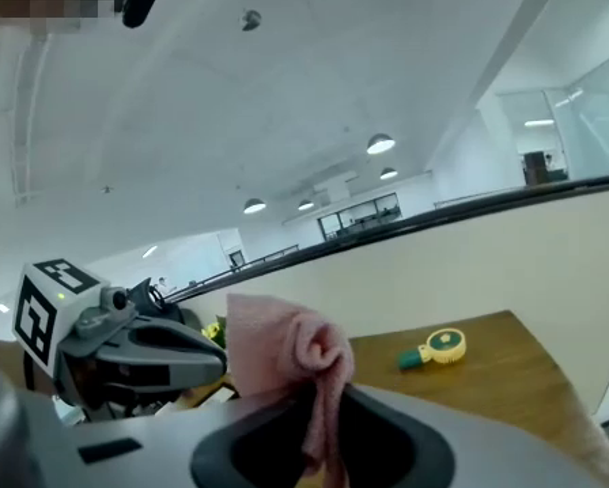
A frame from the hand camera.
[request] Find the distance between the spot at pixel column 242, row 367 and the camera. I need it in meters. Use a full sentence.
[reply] The camera is separated from the spot at pixel column 242, row 367 by 0.10 meters.
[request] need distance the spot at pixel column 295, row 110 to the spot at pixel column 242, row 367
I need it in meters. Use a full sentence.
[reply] The vector from the spot at pixel column 295, row 110 to the spot at pixel column 242, row 367 has a length of 4.11 meters.
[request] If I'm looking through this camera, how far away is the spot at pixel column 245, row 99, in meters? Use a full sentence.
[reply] The camera sees the spot at pixel column 245, row 99 at a depth of 2.94 meters.
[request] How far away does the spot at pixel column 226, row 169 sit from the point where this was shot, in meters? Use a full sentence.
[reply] The range from the camera to the spot at pixel column 226, row 169 is 4.55 meters.
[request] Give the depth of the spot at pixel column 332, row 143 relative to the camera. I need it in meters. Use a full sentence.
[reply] The depth at the spot at pixel column 332, row 143 is 4.59 meters.
